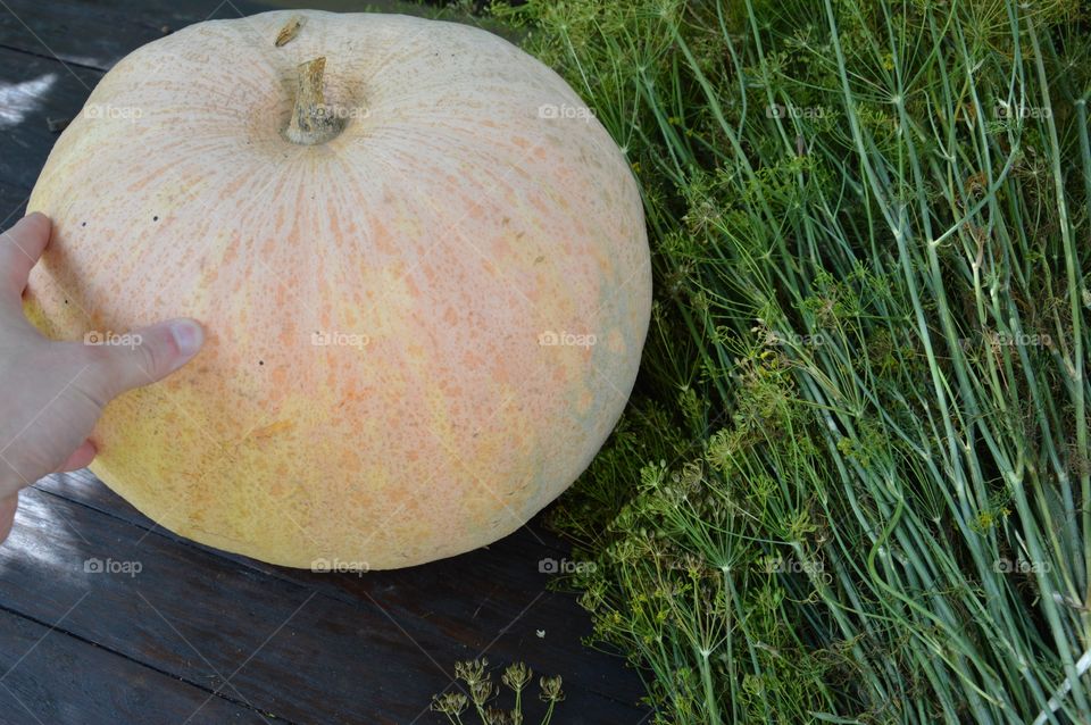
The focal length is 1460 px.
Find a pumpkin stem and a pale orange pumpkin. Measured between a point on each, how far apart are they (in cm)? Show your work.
Pumpkin stem: at (311, 108), depth ≈ 83.8 cm
Pale orange pumpkin: at (349, 284), depth ≈ 79.0 cm
Offset across the image ≈ 10.7 cm
Depth offset = 83.8 − 79.0 = 4.8 cm
Total distance = √(offset across the image² + depth offset²) = √(10.7² + 4.8²) = 11.7 cm
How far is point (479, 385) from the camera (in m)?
0.812
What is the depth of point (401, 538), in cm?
86.0
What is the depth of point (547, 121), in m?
0.869
